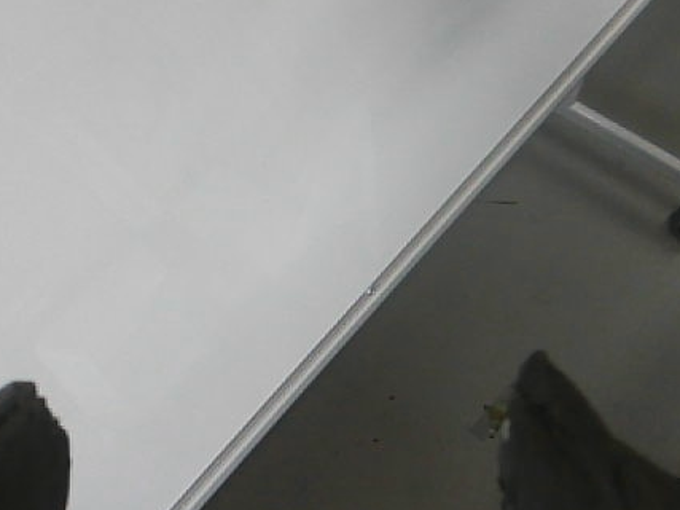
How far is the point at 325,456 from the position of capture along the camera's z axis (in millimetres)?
1161

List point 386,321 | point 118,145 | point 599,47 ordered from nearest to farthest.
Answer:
point 118,145 → point 599,47 → point 386,321

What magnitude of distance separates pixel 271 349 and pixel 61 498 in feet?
1.248

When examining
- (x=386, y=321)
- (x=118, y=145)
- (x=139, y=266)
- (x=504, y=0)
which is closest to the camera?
(x=118, y=145)

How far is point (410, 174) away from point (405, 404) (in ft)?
2.389

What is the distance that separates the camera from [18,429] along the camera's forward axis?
0.093 metres

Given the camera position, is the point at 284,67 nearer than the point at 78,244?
No

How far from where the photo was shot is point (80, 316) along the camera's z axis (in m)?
0.391

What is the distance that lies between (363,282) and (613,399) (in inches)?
31.12

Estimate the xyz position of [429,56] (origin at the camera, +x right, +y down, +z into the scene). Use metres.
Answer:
(0.055, -0.124, 0.496)

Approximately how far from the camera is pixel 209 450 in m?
0.475

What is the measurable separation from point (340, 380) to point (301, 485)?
16.7 cm

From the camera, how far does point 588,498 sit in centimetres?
9.0

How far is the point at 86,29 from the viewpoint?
0.352m

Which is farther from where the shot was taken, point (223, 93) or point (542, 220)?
point (542, 220)

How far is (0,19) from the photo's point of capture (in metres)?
0.327

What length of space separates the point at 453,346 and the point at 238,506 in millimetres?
404

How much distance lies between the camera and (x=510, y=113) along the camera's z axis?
1.858ft

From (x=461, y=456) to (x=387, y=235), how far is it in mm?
720

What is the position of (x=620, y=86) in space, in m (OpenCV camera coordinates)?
(0.486, -0.293, 1.414)

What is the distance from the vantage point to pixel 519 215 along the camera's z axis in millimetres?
1316

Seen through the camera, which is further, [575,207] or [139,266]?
[575,207]

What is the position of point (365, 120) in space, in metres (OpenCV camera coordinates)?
(0.015, -0.082, 0.478)
